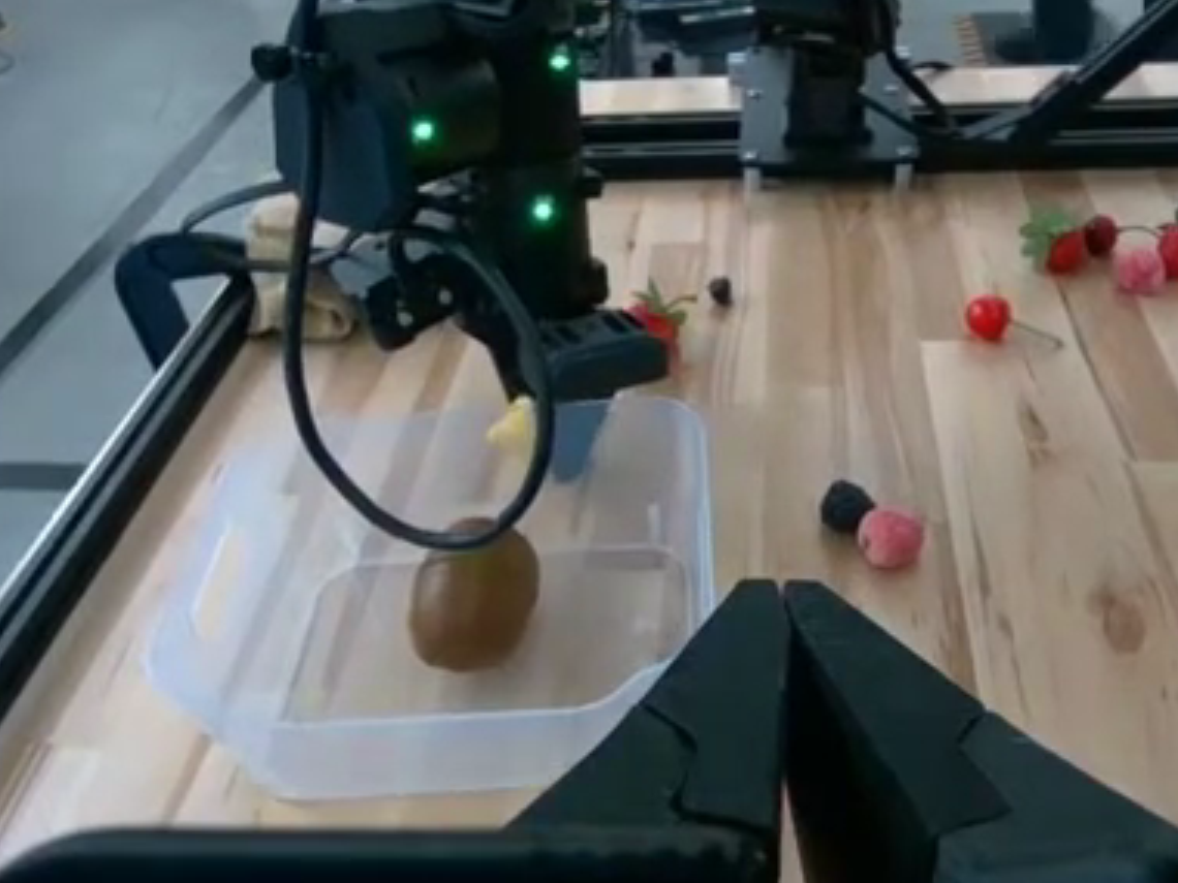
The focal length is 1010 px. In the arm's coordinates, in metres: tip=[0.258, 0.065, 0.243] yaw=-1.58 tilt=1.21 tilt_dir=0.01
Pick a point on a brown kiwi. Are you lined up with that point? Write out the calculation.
Brown kiwi: at (472, 599)
Spot straight below the gripper: below the picture
Error right in the picture ≈ -0.121 m
Error up in the picture ≈ 0.202 m
Picture right, in the arm's axes = (cos(yaw), sin(yaw)) = (cos(-1.58), sin(-1.58)) = (-0.009, -1.000)
Picture up, in the arm's axes = (-sin(yaw), cos(yaw)) = (1.000, -0.009)
Move = error right * picture right + error up * picture up = -0.121 * (-0.009, -1.000) + 0.202 * (1.000, -0.009) = (0.203, 0.119) m
Goal = tip + move = (0.258, 0.065) + (0.203, 0.119) = (0.461, 0.184) m
Length of the move = sqrt(0.203^2 + 0.119^2) = 0.235 m
Lined up (within 0.02 m)? 0.235 >= 0.02, so no
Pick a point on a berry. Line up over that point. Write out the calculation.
Berry: at (844, 500)
Spot straight below the gripper: below the picture
Error right in the picture ≈ 0.037 m
Error up in the picture ≈ 0.267 m
Picture right, in the arm's axes = (cos(yaw), sin(yaw)) = (cos(-1.58), sin(-1.58)) = (-0.009, -1.000)
Picture up, in the arm's axes = (-sin(yaw), cos(yaw)) = (1.000, -0.009)
Move = error right * picture right + error up * picture up = 0.037 * (-0.009, -1.000) + 0.267 * (1.000, -0.009) = (0.267, -0.039) m
Goal = tip + move = (0.258, 0.065) + (0.267, -0.039) = (0.525, 0.026) m
Length of the move = sqrt(0.267^2 + (-0.039)^2) = 0.270 m
Lined up already (within 0.02 m)? 0.270 >= 0.02, so no
